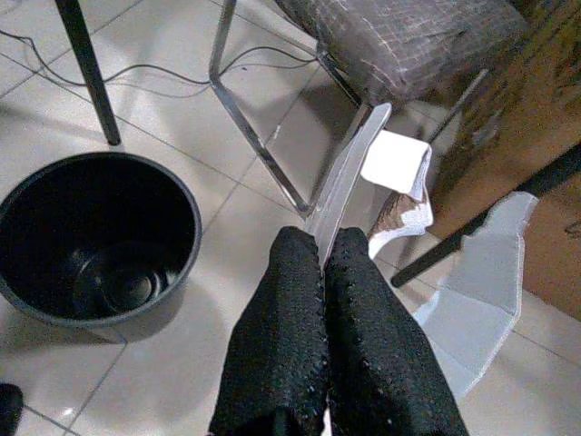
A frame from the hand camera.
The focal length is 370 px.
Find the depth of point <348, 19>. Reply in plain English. Its depth is about 49 cm.
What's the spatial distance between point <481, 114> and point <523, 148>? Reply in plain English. It's about 34 cm.
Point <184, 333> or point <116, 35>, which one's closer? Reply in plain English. Looks like point <184, 333>.
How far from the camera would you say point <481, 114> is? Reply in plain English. Close to 91 cm.
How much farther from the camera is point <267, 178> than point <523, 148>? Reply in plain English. Something like 23 cm.
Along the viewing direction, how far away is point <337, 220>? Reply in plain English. Looks like 9 cm.
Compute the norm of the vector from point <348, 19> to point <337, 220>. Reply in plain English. They're about 48 cm apart.
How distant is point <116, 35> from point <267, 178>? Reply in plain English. Somewhere around 54 cm.
